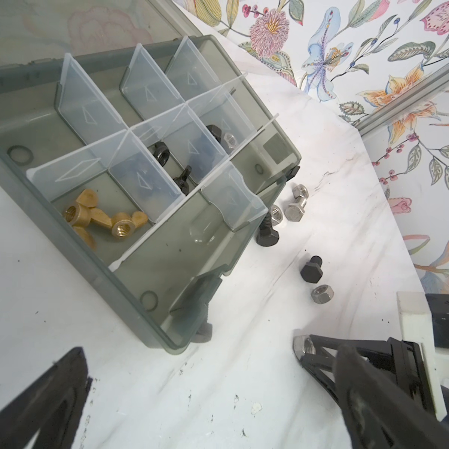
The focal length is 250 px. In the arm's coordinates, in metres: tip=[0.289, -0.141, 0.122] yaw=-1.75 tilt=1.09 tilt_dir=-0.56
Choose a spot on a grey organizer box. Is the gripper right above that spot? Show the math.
Grey organizer box: pixel (86, 109)
Going straight down, the gripper lands at: (115, 365)
Error right in the image ~ -0.061 m
Error up in the image ~ 0.162 m
Image right, in the arm's axes = (cos(yaw), sin(yaw)) = (cos(-1.75), sin(-1.75)) = (-0.178, -0.984)
Image up, in the arm's axes = (-sin(yaw), cos(yaw)) = (0.984, -0.178)
Move = error right * image right + error up * image up = -0.061 * (-0.178, -0.984) + 0.162 * (0.984, -0.178) = (0.170, 0.031) m
Goal = tip + move = (0.289, -0.141) + (0.170, 0.031) = (0.459, -0.110) m
Length of the move = sqrt(0.170**2 + 0.031**2) = 0.173 m
Lined up (within 0.02 m)? 0.173 >= 0.02, so no
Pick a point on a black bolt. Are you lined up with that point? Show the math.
Black bolt: pixel (311, 273)
Going straight down, the gripper lands at: (115, 365)
Error right in the image ~ 0.232 m
Error up in the image ~ 0.095 m
Image right, in the arm's axes = (cos(yaw), sin(yaw)) = (cos(-1.75), sin(-1.75)) = (-0.178, -0.984)
Image up, in the arm's axes = (-sin(yaw), cos(yaw)) = (0.984, -0.178)
Move = error right * image right + error up * image up = 0.232 * (-0.178, -0.984) + 0.095 * (0.984, -0.178) = (0.052, -0.245) m
Goal = tip + move = (0.289, -0.141) + (0.052, -0.245) = (0.341, -0.386) m
Length of the move = sqrt(0.052**2 + (-0.245)**2) = 0.250 m
Lined up (within 0.02 m)? 0.250 >= 0.02, so no
